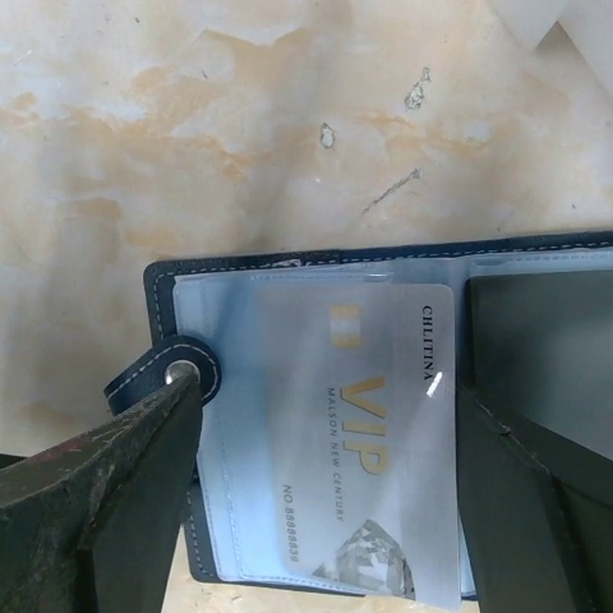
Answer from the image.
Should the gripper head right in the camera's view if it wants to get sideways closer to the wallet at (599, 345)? yes
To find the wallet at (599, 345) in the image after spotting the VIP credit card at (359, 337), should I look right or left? right
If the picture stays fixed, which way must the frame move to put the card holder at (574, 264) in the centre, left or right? right
